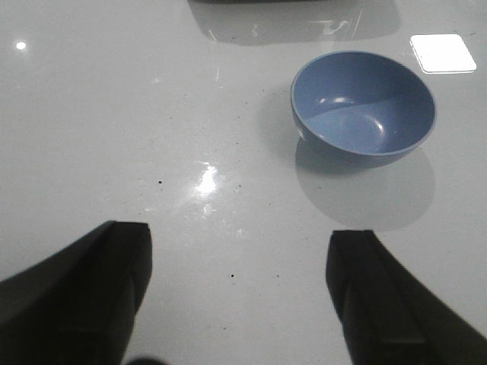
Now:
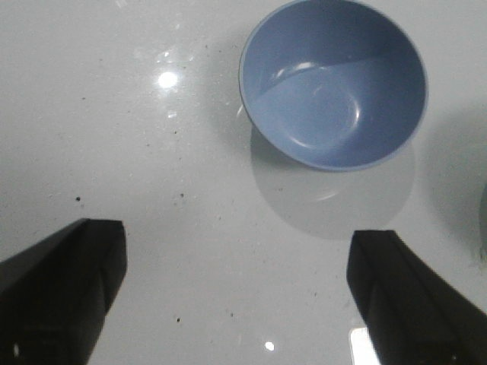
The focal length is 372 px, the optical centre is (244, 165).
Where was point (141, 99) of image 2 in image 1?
[213, 121]
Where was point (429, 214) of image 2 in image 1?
[448, 214]
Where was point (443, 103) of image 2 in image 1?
[453, 135]
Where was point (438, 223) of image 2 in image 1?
[457, 221]
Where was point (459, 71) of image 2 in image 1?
[464, 114]
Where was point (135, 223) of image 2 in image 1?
[202, 202]
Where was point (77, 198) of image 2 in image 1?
[159, 182]
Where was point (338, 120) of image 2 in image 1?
[366, 142]
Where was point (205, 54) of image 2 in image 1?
[262, 95]
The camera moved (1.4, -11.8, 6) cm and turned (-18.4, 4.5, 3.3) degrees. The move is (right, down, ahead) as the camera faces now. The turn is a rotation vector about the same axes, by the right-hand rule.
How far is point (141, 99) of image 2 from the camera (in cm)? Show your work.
Match in image 1: (213, 121)
Lens distortion: small
Corrected for the turn = (213, 121) rotated by (18.4, -4.5, -3.3) degrees = (172, -8)
Parallax in y = -8 - 99 = -107 px
Pixels from centre = -8 - 165 = -173 px
Depth = (focal length * move down - pixels from centre * move ahead) / parallax = (372 * (-11.8) - (-173) * 6) / (-107) = (-4389.6 - (-1038)) / (-107) = -3351.6 / (-107) = 31.3 cm
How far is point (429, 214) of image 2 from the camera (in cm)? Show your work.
Match in image 1: (448, 214)
Lens distortion: small
Corrected for the turn = (448, 214) rotated by (18.4, -4.5, -3.3) degrees = (413, 83)
Parallax in y = 83 - 214 = -131 px
Pixels from centre = 83 - 165 = -82 px
Depth = (focal length * move down - pixels from centre * move ahead) / parallax = (372 * (-11.8) - (-82) * 6) / (-131) = (-4389.6 - (-492)) / (-131) = -3897.6 / (-131) = 29.8 cm
